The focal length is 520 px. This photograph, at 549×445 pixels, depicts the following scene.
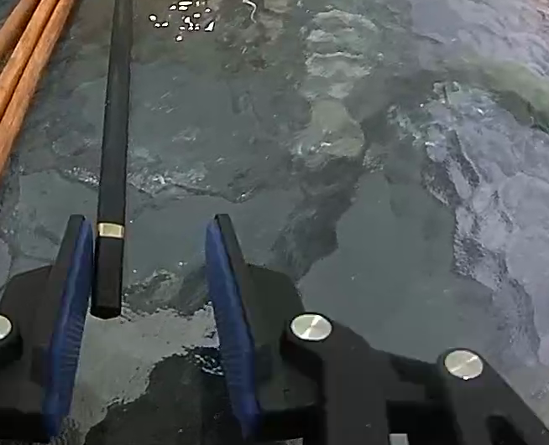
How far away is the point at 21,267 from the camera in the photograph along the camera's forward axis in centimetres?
12.4

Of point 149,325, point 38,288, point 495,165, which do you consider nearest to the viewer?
point 38,288

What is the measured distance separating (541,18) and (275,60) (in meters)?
0.16

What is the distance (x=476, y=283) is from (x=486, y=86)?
0.09 m

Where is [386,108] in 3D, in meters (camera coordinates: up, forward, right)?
(0.039, 0.180, 0.041)

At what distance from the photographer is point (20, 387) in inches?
2.75

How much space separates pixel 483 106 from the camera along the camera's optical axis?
191mm

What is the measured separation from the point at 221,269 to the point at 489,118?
13.5cm

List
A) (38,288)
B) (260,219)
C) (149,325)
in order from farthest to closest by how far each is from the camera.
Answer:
1. (260,219)
2. (149,325)
3. (38,288)

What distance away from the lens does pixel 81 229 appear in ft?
0.37

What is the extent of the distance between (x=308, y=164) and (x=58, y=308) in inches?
3.75

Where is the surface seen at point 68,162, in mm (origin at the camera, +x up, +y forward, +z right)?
(17, 144, -61)

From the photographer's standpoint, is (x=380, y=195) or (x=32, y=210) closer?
(x=32, y=210)

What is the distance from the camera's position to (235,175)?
0.503 feet

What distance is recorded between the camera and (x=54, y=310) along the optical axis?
0.09m

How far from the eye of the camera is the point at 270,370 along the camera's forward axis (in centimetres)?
8.1

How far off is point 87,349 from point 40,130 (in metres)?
0.07

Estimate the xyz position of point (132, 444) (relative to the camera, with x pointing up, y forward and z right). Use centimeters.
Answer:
(-5.3, 11.0, -2.9)

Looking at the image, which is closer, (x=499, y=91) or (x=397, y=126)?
(x=397, y=126)

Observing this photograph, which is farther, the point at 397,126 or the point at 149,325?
the point at 397,126

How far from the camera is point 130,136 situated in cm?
15.3

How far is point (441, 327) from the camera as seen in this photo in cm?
14.1

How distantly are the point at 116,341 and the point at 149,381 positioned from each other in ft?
0.04
